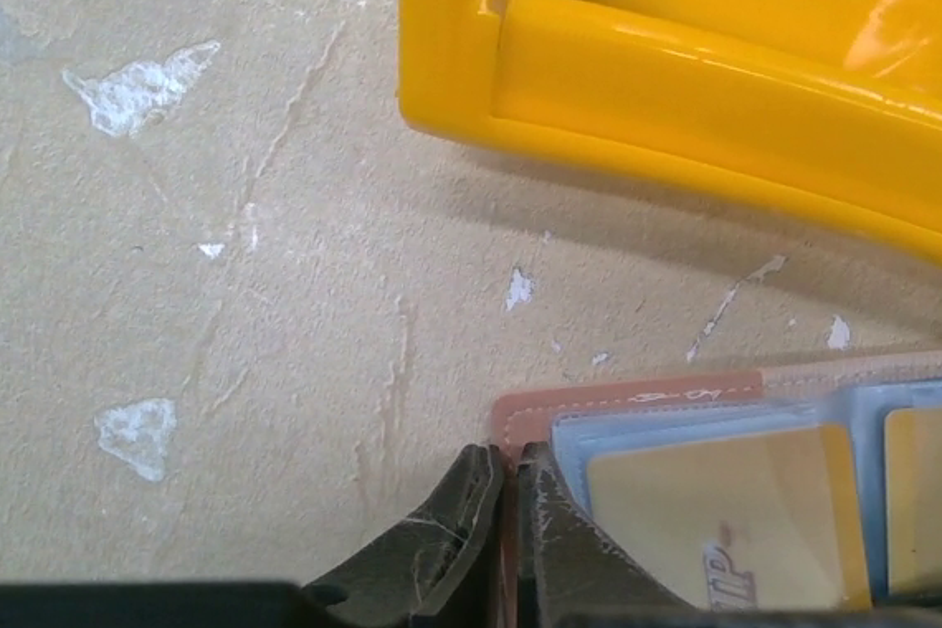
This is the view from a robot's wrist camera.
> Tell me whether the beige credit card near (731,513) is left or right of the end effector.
I'm going with right.
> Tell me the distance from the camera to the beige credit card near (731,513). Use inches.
The camera is 5.9 in from the beige credit card near (731,513).
